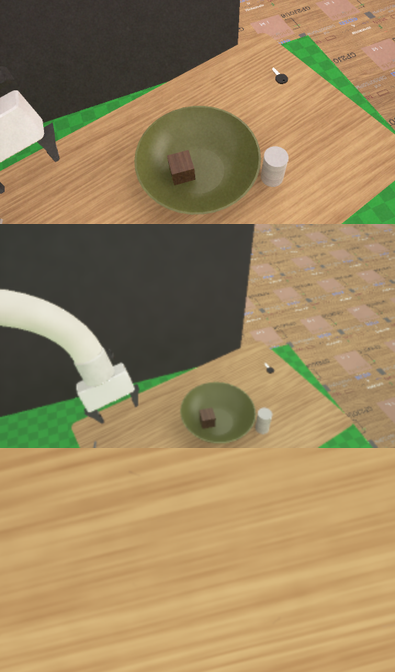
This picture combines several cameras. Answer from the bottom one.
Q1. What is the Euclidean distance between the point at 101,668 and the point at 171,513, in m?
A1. Around 0.059 m, point to point.

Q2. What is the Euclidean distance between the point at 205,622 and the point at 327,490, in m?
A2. Around 0.052 m, point to point.

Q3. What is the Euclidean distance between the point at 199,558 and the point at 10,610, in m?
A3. Around 0.045 m, point to point.

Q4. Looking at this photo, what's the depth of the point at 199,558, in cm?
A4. I'd estimate 20.9 cm.

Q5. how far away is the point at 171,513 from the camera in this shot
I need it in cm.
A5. The depth is 19.6 cm.

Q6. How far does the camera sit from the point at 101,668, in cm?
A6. Roughly 23.7 cm.

